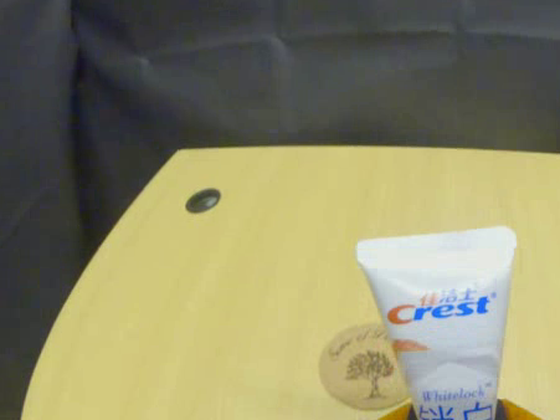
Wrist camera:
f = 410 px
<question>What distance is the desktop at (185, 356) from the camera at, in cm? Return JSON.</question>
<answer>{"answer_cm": 41.0}</answer>
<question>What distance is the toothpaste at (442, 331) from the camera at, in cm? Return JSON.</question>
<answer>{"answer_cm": 8.3}</answer>
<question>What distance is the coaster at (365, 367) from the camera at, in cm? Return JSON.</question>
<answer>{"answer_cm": 34.4}</answer>
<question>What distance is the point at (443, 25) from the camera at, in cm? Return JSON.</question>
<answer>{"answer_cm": 61.9}</answer>
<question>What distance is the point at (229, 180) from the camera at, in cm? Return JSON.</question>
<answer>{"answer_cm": 70.2}</answer>
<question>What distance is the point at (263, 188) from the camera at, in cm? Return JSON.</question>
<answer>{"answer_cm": 65.1}</answer>
